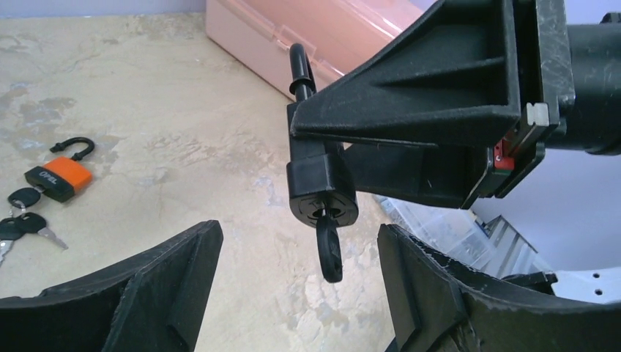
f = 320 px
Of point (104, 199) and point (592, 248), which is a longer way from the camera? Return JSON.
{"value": "point (592, 248)"}
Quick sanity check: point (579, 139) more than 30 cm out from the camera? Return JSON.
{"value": false}
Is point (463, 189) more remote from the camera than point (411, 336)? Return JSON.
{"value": true}
